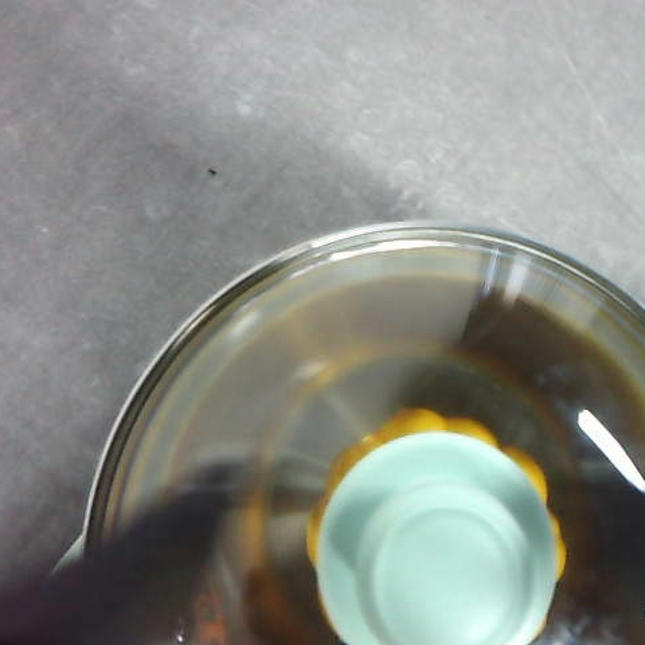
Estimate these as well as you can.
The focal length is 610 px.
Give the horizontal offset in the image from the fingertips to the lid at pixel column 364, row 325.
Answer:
1.5 cm to the left
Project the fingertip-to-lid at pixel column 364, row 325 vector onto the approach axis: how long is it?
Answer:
5.1 cm
